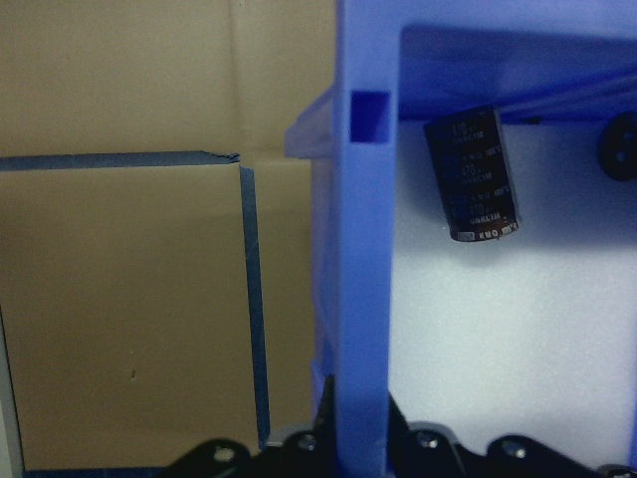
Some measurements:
Q: Do you have the dark cylinder in sight?
A: Yes
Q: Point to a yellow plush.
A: No yellow plush in this image
